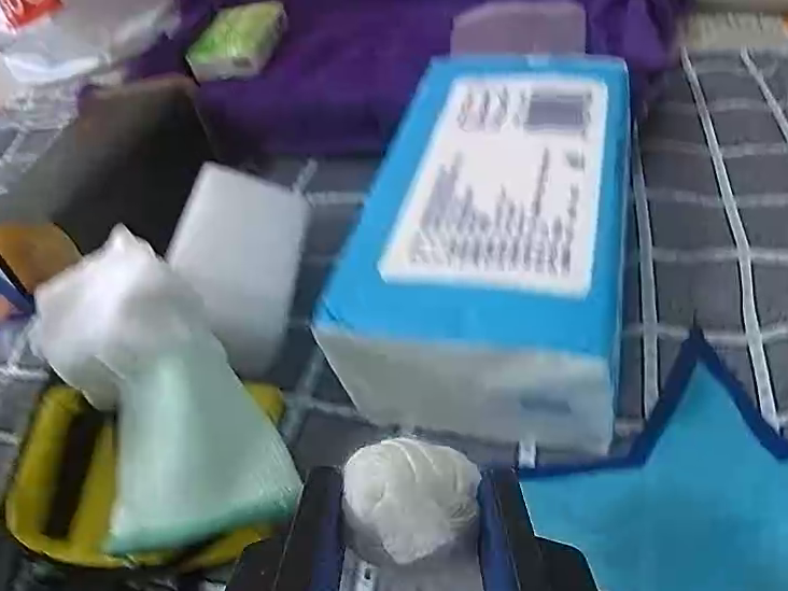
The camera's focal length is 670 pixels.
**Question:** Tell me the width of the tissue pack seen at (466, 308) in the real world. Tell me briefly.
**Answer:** Looks like 88 millimeters.

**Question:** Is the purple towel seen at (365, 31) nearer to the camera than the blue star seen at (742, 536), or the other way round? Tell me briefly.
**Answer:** The blue star, I think.

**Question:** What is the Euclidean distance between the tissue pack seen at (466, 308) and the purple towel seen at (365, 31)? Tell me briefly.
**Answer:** ~327 millimeters

